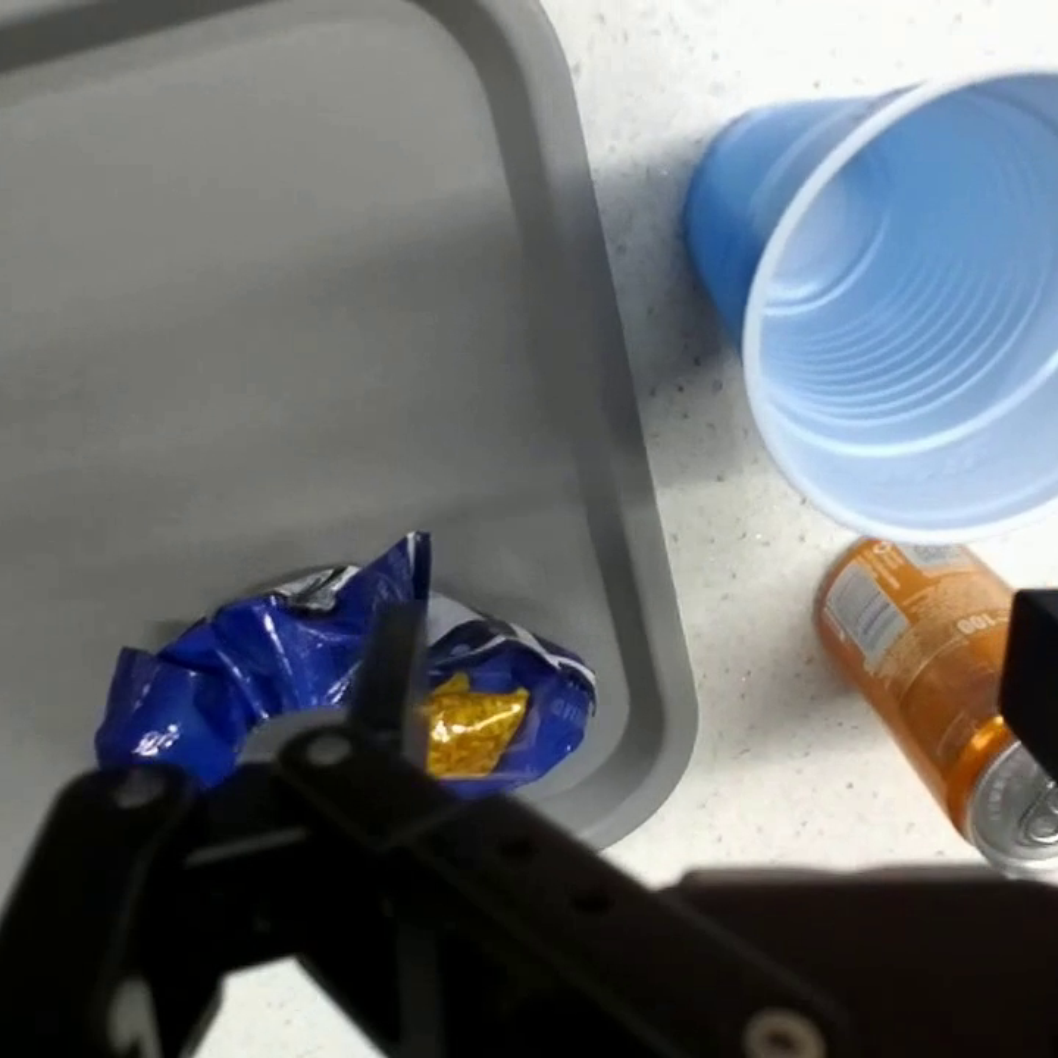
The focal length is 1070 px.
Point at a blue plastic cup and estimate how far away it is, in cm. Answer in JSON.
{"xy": [958, 232], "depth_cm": 27.5}
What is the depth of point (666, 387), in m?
0.325
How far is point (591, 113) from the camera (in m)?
0.288
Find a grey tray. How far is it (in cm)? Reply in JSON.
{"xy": [90, 299], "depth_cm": 29.0}
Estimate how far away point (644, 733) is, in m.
0.369
